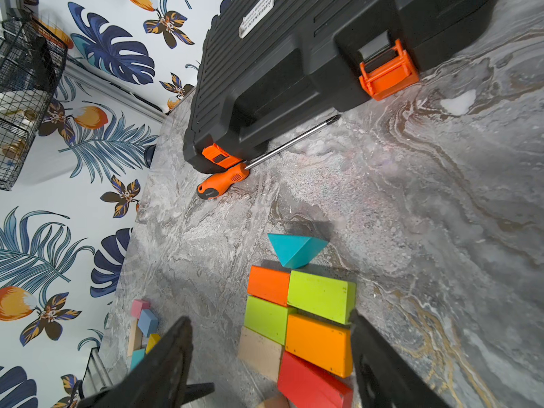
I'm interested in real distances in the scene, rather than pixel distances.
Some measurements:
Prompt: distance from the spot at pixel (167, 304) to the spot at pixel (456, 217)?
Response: 44.5 cm.

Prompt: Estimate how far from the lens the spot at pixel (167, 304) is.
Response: 42.1 cm.

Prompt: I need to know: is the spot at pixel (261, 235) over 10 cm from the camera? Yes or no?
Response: Yes.

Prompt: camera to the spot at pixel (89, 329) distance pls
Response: 65.9 cm.

